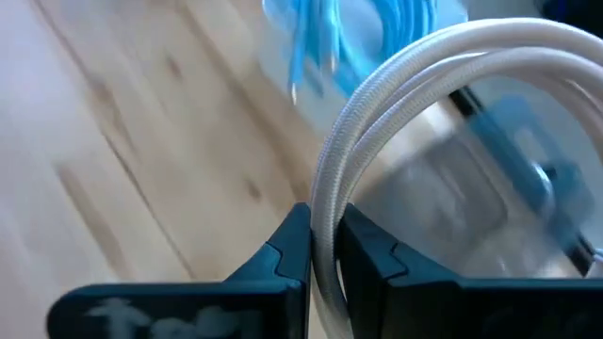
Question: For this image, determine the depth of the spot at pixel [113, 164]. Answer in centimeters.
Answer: Somewhere near 25.6 centimeters.

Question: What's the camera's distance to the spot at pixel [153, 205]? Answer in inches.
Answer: I'd estimate 10.1 inches.

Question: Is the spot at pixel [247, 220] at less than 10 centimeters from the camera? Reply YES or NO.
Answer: NO

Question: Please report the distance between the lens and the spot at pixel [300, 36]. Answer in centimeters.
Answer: I'd estimate 23.5 centimeters.

